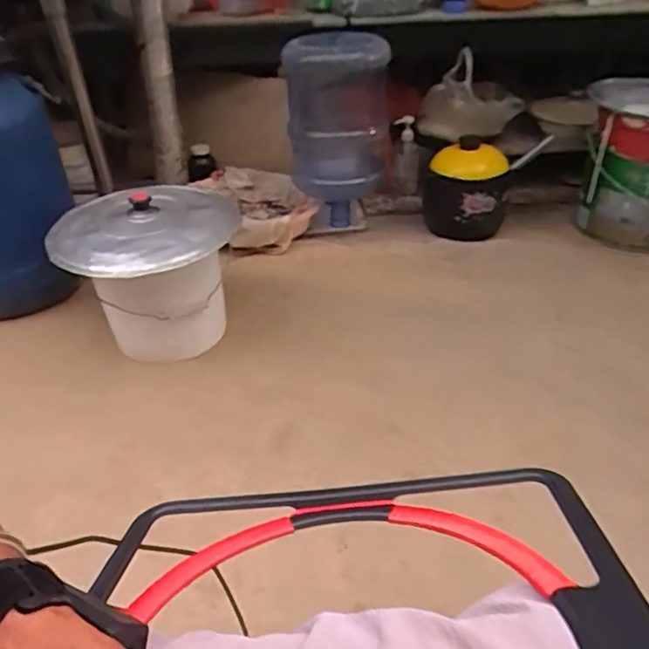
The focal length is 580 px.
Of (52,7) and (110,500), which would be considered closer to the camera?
(110,500)

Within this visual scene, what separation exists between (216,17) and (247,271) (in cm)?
89.6

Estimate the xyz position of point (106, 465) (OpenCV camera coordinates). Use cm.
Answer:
(-38.0, 24.6, 102.0)

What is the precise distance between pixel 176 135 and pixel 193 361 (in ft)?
2.752

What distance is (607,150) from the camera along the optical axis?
54.44 inches

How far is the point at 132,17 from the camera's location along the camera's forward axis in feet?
5.046

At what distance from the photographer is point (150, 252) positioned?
1.028m

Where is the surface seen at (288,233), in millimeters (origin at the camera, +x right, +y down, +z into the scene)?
(-95, -238, 1527)

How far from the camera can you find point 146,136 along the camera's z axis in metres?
1.790

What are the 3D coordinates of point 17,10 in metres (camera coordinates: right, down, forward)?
(-0.776, -0.793, 1.474)

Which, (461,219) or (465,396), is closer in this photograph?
(465,396)

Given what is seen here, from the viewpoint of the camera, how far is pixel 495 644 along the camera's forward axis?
29.8 cm

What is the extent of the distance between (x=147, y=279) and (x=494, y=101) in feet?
4.015

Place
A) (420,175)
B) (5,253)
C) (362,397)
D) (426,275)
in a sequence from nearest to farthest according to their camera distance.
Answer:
(362,397) → (5,253) → (426,275) → (420,175)

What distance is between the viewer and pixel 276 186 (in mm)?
1714

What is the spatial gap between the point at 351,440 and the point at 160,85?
1166 mm

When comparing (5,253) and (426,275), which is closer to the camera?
(5,253)

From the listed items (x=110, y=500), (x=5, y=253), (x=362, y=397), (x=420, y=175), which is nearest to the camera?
(x=110, y=500)

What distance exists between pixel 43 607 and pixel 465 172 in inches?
58.12

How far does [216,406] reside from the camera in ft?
3.601

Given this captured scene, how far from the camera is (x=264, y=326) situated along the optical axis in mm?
1253

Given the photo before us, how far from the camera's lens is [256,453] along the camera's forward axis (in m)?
1.019

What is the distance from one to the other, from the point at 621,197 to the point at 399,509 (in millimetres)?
1292
